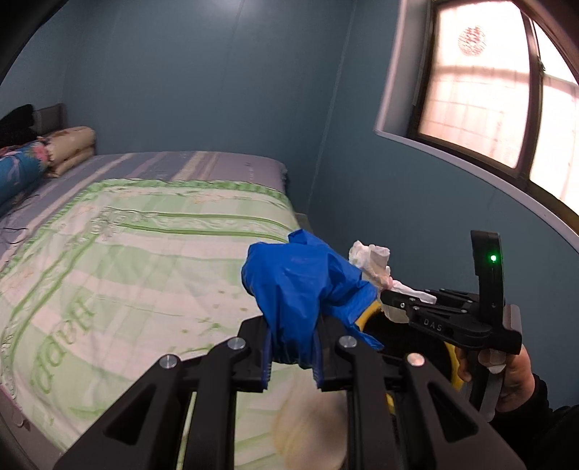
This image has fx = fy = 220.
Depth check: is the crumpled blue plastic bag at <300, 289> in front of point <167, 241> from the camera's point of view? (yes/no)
yes

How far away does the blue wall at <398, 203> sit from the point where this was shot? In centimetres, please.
Close to 72.4cm.

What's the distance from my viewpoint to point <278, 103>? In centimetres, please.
The camera is 144.0cm from point <278, 103>.

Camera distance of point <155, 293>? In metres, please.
I'd say 0.385m.

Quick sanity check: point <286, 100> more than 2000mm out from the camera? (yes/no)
no

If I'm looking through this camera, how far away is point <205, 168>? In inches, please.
The depth is 46.6in.

